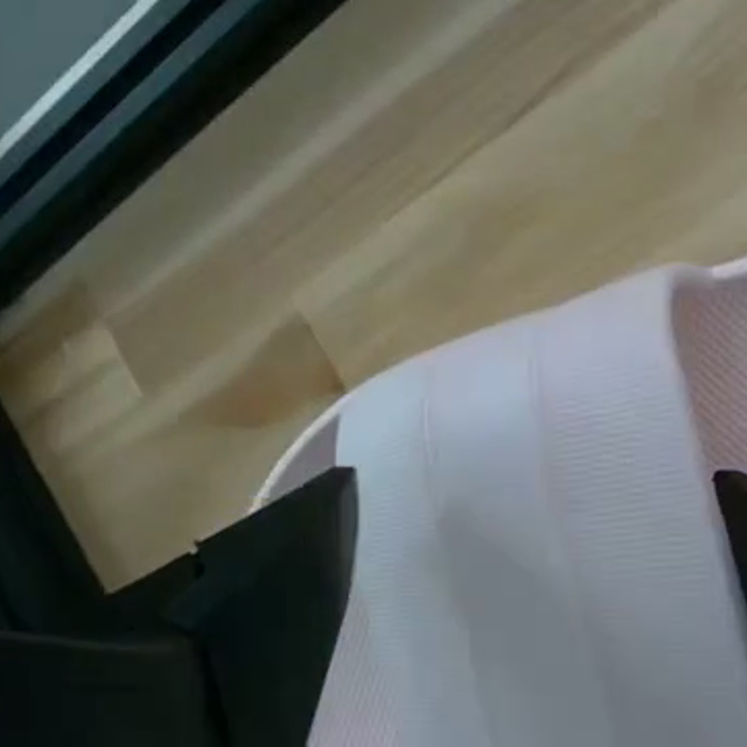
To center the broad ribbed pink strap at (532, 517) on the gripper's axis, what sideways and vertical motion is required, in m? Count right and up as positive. [-0.001, -0.004]
